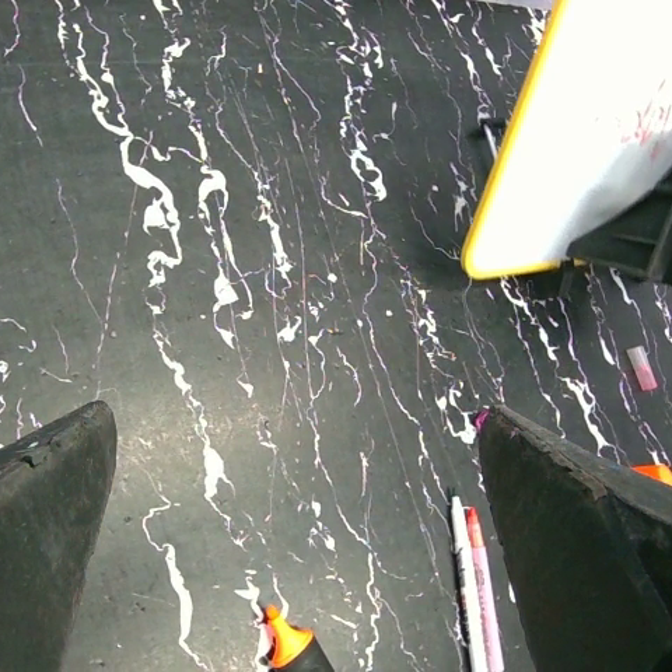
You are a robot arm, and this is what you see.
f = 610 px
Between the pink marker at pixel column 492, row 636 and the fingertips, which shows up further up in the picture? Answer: The fingertips.
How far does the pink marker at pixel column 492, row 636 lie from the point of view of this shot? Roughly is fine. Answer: 383 millimeters.
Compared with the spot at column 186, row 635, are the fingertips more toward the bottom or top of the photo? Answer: Top.
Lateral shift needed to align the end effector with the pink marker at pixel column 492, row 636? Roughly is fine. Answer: Right: 121 millimeters.
